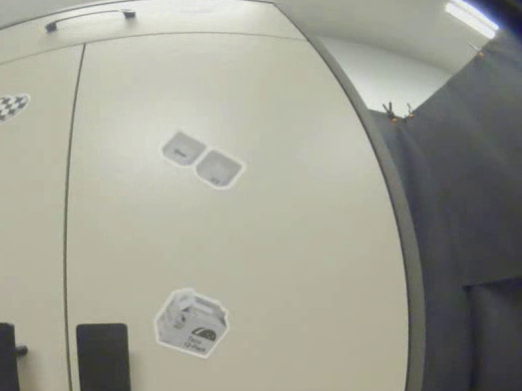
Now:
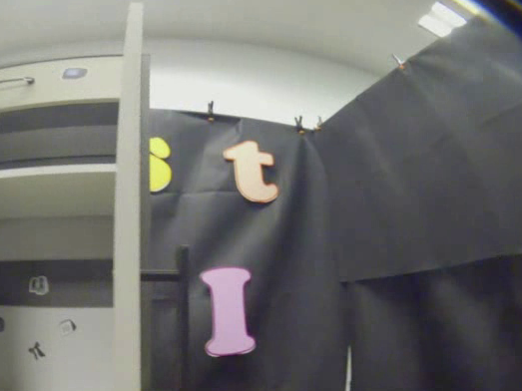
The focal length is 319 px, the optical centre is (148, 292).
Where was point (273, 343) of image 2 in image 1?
hidden
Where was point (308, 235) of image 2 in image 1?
[427, 234]
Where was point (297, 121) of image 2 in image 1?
[387, 108]
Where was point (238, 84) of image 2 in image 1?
hidden
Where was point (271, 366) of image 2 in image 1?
hidden
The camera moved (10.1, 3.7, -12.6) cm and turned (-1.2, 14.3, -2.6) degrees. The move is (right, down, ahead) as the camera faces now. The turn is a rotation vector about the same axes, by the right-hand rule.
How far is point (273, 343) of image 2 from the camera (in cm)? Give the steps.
In image 1: hidden, so can't triangulate
Depth ≈ 91.6 cm
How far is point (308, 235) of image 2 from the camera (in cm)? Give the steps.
In image 1: (427, 234)
Lens distortion: too large to triangulate
Depth ≈ 93.3 cm
